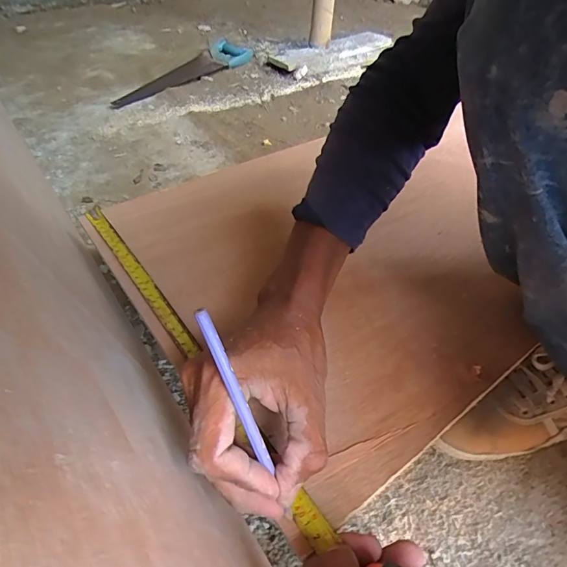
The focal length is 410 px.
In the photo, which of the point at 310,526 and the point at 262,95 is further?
the point at 262,95

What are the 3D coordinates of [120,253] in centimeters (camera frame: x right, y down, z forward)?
(-17.3, -3.2, 43.0)

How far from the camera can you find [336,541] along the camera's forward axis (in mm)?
254

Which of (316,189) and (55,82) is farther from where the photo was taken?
(55,82)

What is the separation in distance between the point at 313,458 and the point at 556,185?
0.203m

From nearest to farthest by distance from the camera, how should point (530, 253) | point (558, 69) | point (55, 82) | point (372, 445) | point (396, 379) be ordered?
point (558, 69) → point (530, 253) → point (372, 445) → point (396, 379) → point (55, 82)

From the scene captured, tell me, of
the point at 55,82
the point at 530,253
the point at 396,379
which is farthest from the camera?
the point at 55,82

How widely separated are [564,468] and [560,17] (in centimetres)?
40.7

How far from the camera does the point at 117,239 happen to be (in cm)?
44.5

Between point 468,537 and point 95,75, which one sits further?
point 95,75

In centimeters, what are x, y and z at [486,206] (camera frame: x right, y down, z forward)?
(12.5, -4.7, 24.9)

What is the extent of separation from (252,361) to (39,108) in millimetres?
899

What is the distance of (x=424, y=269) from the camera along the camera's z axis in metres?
0.435

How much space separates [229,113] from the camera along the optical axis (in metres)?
0.964

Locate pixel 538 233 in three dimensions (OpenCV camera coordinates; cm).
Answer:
(14.5, -2.8, 23.1)

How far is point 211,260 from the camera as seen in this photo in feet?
1.422

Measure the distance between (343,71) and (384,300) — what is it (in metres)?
0.972

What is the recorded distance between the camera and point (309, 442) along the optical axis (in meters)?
0.240

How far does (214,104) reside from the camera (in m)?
0.983

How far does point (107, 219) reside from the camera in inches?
18.24

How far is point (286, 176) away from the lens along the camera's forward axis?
56.1 cm

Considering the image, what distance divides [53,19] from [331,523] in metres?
1.516

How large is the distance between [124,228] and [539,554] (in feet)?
1.692
